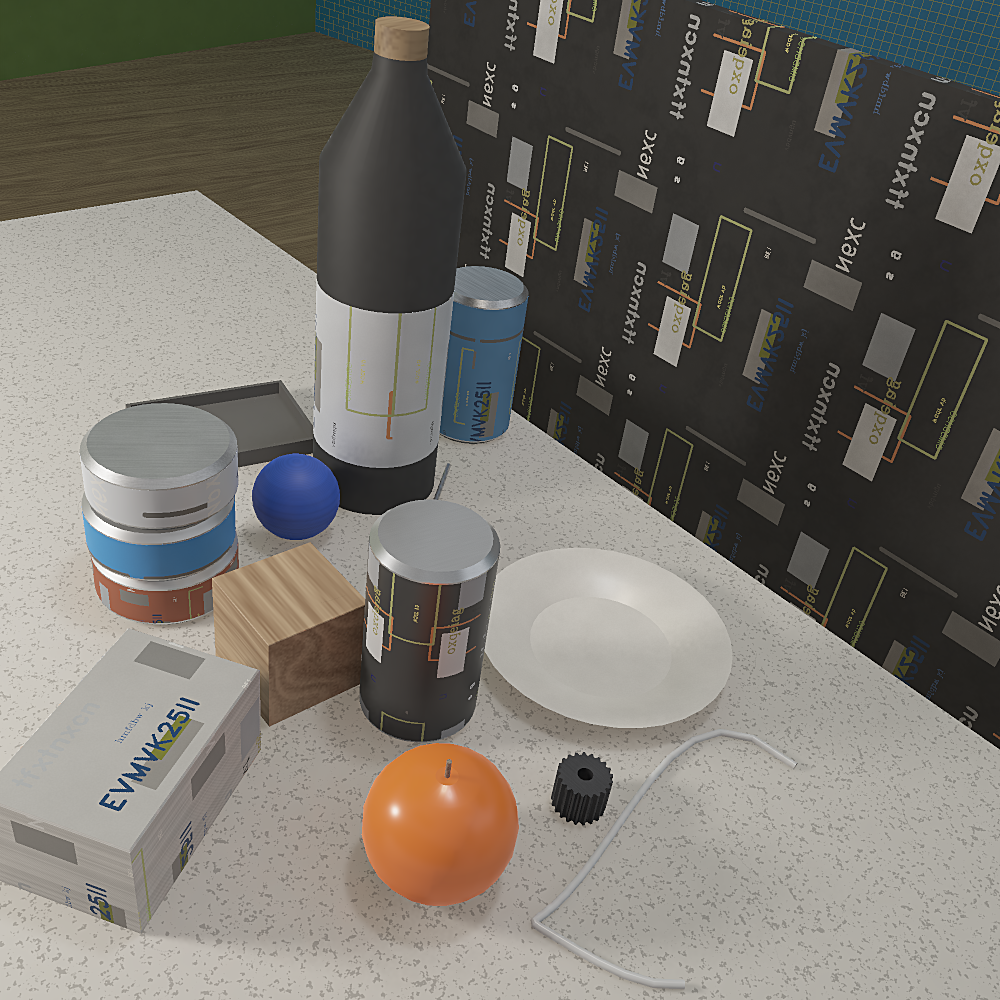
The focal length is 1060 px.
Q1. Check if the spot at pixel (234, 121) is closer to camera than the cube at (291, 629).
a. Yes
b. No
A1. b

Q2. Tell me the distance between the camera and the spot at pixel (700, 655).
a. 37.2 cm
b. 21.4 cm
c. 12.3 cm
d. 64.6 cm
A2. d

Q3. closer one? the plate at (606, 638) / the can at (426, 618)
a. the plate
b. the can
A3. b

Q4. Which is closer: the spot at pixel (511, 836), the spot at pixel (501, 356)?
a. the spot at pixel (501, 356)
b. the spot at pixel (511, 836)
A4. b

Q5. Not the pixel distance, the real one: how far is the plate at (606, 638) from the spot at pixel (62, 756)?
a. 7.3 cm
b. 32.2 cm
c. 15.3 cm
d. 68.0 cm
A5. b

Q6. Which is closer: the spot at pixel (29, 30), the spot at pixel (62, 756)?
a. the spot at pixel (62, 756)
b. the spot at pixel (29, 30)
A6. a

Q7. What is the distance between the camera and the spot at pixel (463, 842)?
a. 46.5 cm
b. 98.7 cm
A7. a

